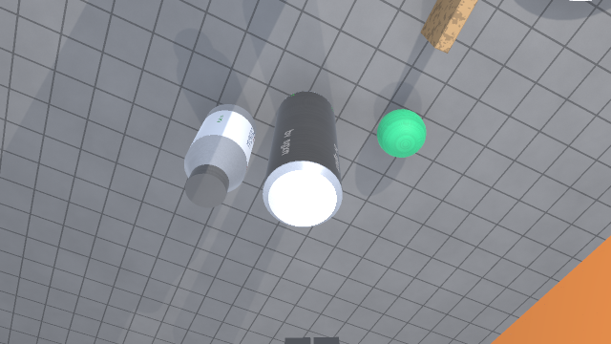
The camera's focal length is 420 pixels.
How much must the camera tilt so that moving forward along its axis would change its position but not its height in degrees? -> Around 59 degrees
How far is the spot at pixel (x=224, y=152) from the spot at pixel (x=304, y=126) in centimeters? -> Around 6.4 cm
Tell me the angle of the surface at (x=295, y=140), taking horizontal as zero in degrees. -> Around 90 degrees
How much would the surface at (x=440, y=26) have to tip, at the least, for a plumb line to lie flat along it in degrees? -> Around 0 degrees
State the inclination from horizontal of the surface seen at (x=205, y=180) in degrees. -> Around 0 degrees
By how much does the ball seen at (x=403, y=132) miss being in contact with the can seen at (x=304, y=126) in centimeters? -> Around 3.7 cm
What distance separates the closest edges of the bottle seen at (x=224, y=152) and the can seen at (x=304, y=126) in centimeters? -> Around 2.1 cm
